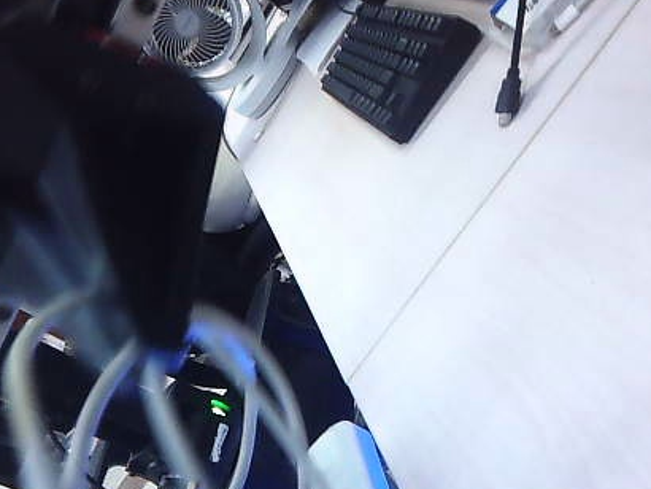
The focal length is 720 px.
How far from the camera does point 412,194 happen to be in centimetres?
71.8

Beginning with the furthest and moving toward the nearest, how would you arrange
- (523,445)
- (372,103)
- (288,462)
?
(372,103) → (288,462) → (523,445)

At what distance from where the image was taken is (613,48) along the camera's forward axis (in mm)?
563

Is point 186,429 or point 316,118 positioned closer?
point 186,429

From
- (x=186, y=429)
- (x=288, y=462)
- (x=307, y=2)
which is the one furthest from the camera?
(x=307, y=2)

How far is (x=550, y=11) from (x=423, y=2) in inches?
15.01

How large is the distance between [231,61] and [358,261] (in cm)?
83.2

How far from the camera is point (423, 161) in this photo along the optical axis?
0.736 meters

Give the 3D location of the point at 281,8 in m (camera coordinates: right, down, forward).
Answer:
(-0.089, -0.472, 1.477)

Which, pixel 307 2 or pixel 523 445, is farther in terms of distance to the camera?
pixel 307 2

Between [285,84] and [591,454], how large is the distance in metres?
1.151

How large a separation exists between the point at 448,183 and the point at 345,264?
153 mm

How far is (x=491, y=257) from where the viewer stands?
550mm

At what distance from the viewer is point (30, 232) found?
0.551 feet

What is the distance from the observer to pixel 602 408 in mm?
392

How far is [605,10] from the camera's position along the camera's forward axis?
59.8 centimetres

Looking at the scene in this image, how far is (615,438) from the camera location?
375 mm

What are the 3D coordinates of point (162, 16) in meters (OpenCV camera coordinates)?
(-0.321, -0.448, 1.431)

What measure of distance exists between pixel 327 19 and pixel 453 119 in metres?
0.714

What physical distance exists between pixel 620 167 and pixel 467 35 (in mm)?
323

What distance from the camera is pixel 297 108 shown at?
1.276 metres

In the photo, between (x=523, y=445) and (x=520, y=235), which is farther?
(x=520, y=235)

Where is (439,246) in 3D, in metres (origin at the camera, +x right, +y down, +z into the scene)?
(0.096, 0.002, 0.622)
